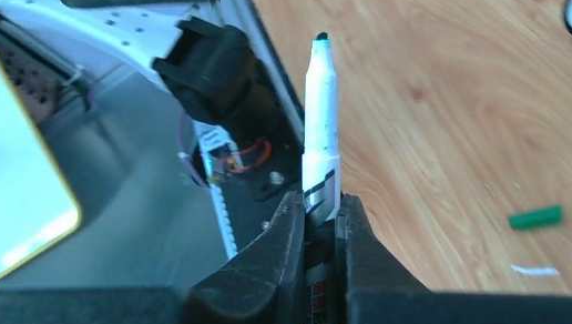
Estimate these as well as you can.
(1) Could you estimate how far point column 60, row 260 is from the camera (centimetres)? Tell me briefly.
Solution: Somewhere near 64.2 cm.
(2) Point column 231, row 265 or point column 100, row 218: which one is nearer the camera? Tell me briefly.
Solution: Point column 231, row 265, it seems.
(3) How much distance separates the camera from point column 49, row 34 (centimetres)? Tell me briefly.
Solution: 77.2 cm from the camera.
(4) What's the camera's distance to point column 71, row 33 (centimetres)? Tell me briefly.
Solution: 48.3 cm.
(5) Work out how far point column 208, row 117 is from the camera's viewpoint. Use centimetres. Answer in a sentence.
Solution: It's roughly 47.4 cm from the lens.
(6) Can you estimate how far point column 429, row 26 is from point column 49, row 34 (centimetres)? Tell me briefly.
Solution: About 58.4 cm apart.
(7) How far into the scene is point column 429, row 26, counting from the camera (centimetres)? Answer in a sentence.
Solution: It's 51.0 cm away.
